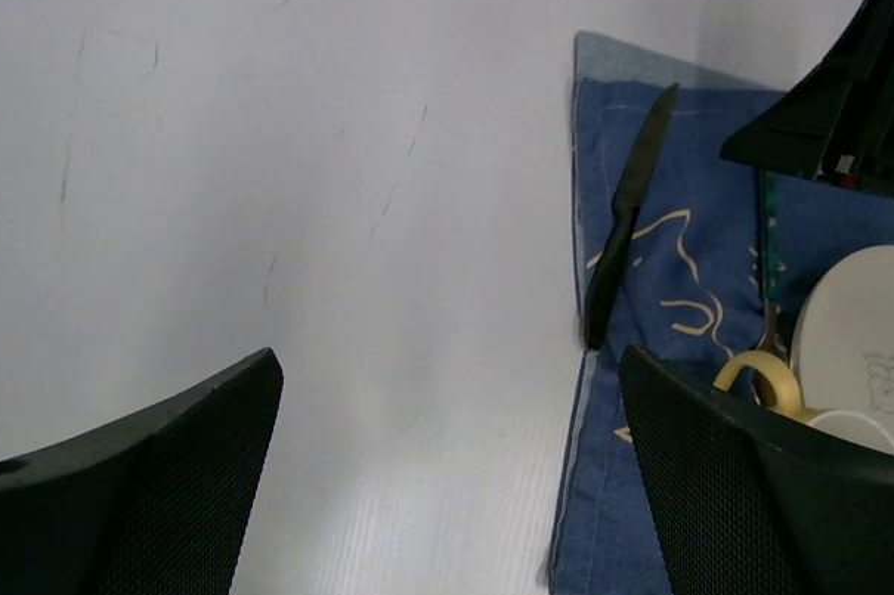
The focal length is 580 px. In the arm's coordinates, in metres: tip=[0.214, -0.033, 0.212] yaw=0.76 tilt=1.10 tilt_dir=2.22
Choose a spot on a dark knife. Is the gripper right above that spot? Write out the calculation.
Dark knife: at (646, 152)
Going straight down, the gripper lands at: (380, 388)
Gap right in the picture ≈ 0.176 m
Gap up in the picture ≈ 0.159 m
Picture right, in the arm's axes = (cos(yaw), sin(yaw)) = (cos(0.76), sin(0.76)) = (0.725, 0.689)
Picture up, in the arm's axes = (-sin(yaw), cos(yaw)) = (-0.689, 0.725)
Move = gap right · picture right + gap up · picture up = 0.176 · (0.725, 0.689) + 0.159 · (-0.689, 0.725) = (0.018, 0.237) m
Target = tip + move = (0.214, -0.033) + (0.018, 0.237) = (0.232, 0.204) m
Distance to move = √(0.018² + 0.237²) = 0.238 m
Lined up (within 0.02 m)? 0.238 ≥ 0.02, so no
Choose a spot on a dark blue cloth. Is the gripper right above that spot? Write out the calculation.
Dark blue cloth: at (689, 304)
Going straight down, the gripper lands at: (380, 388)
Gap right in the picture ≈ 0.192 m
Gap up in the picture ≈ 0.052 m
Picture right, in the arm's axes = (cos(yaw), sin(yaw)) = (cos(0.76), sin(0.76)) = (0.725, 0.689)
Picture up, in the arm's axes = (-sin(yaw), cos(yaw)) = (-0.689, 0.725)
Move = gap right · picture right + gap up · picture up = 0.192 · (0.725, 0.689) + 0.052 · (-0.689, 0.725) = (0.103, 0.170) m
Target = tip + move = (0.214, -0.033) + (0.103, 0.170) = (0.317, 0.137) m
Distance to move = √(0.103² + 0.170²) = 0.199 m
Lined up (within 0.02 m)? 0.199 ≥ 0.02, so no
